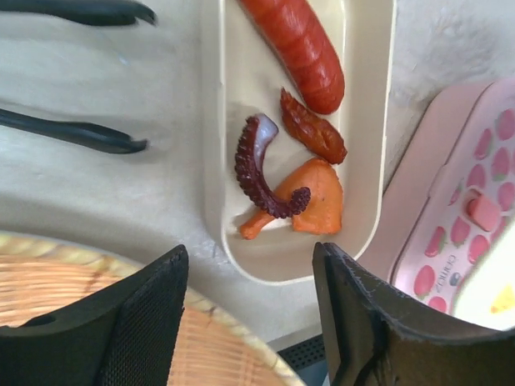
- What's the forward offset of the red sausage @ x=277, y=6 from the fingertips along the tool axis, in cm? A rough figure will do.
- Something like 11 centimetres.
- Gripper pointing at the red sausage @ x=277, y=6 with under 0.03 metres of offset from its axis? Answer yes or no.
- no
